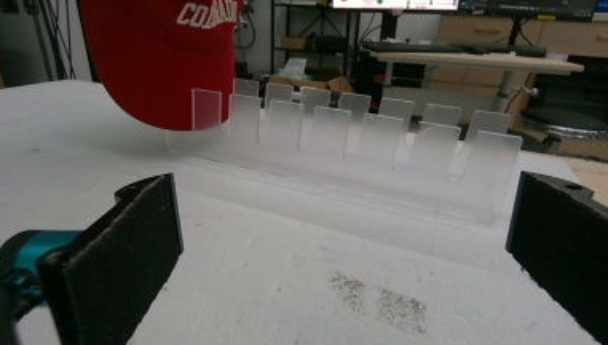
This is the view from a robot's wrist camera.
[request] When you look at this photo, can you tell me which of the two, the cap at pixel <166, 45> or pixel <444, 19>, is positioned farther away from the camera that took it?
[reply] pixel <444, 19>
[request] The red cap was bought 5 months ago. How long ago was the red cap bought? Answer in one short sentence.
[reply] The red cap was bought 5 months ago.
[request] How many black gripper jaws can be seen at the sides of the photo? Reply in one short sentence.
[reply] There are two black gripper jaws.
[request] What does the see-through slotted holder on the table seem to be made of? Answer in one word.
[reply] Plastic
[request] Which sits in front relative to the camera, pixel <310, 241> or the rack at pixel <351, 149>?
[reply] pixel <310, 241>
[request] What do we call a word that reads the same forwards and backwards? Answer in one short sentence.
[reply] It is called a palindrome.
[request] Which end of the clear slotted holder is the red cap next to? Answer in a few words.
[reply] Next to its left end
